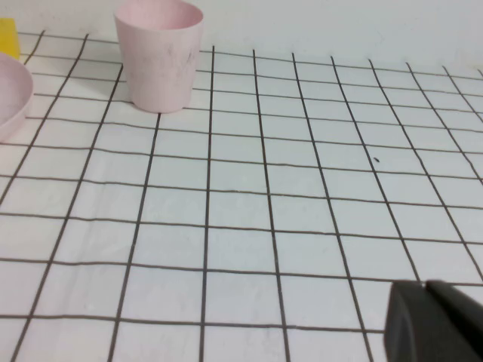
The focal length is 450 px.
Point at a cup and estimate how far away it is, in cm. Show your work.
Location: (156, 75)
Endpoints: (121, 56), (197, 56)
Span in pixels = 197 - 121 = 76 px
Actual span: about 6.8 cm
Depth = focal length * actual span / span in pixels = 450 * 6.8 / 76 = 40.3 cm
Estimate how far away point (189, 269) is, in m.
0.319
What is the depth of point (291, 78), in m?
0.530
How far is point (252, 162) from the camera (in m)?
0.412
